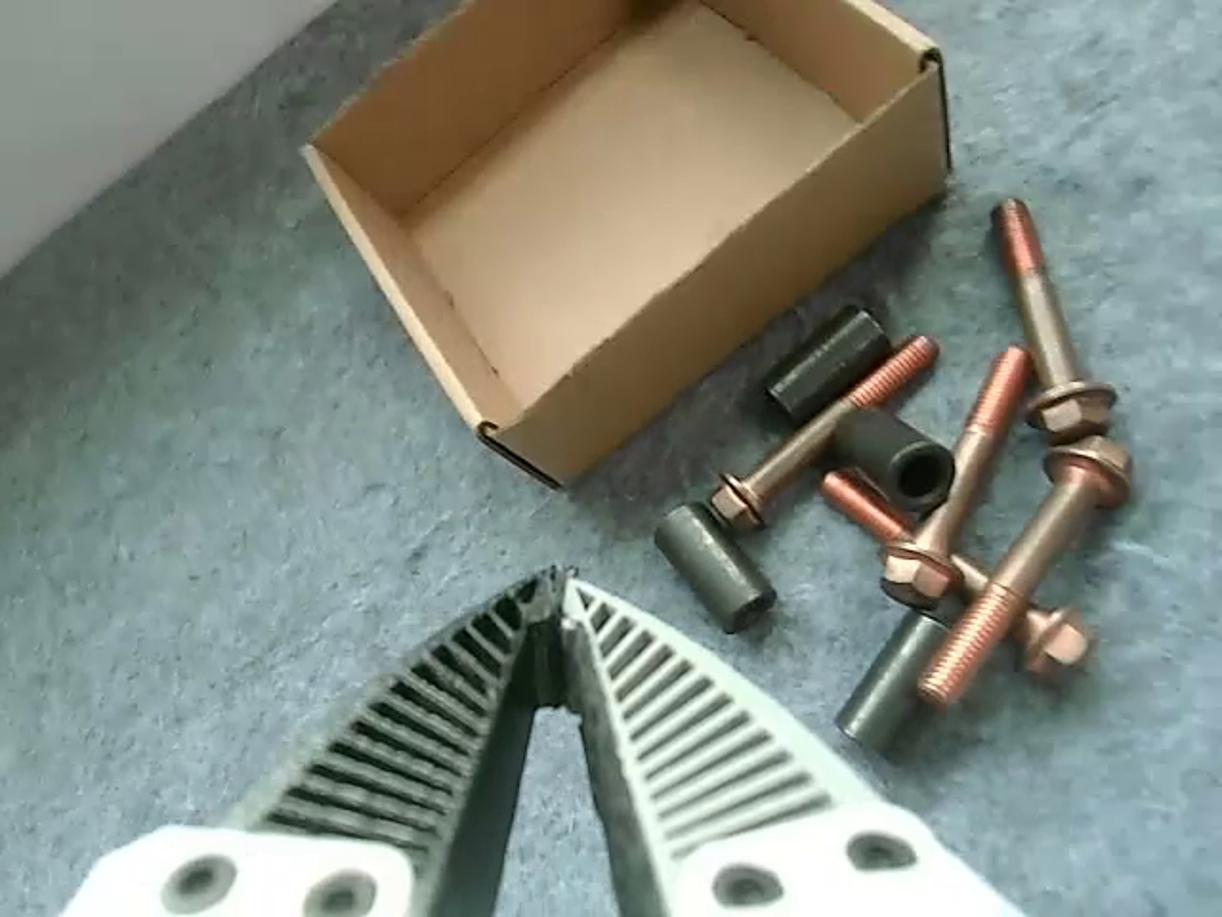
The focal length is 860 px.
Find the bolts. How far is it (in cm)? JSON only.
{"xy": [1022, 575], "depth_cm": 19.7}
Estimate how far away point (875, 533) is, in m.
0.225
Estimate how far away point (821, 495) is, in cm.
23.6
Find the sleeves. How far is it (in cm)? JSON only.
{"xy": [716, 566], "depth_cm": 22.9}
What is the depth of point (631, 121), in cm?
31.4
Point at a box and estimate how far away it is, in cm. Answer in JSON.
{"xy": [745, 325], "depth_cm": 25.5}
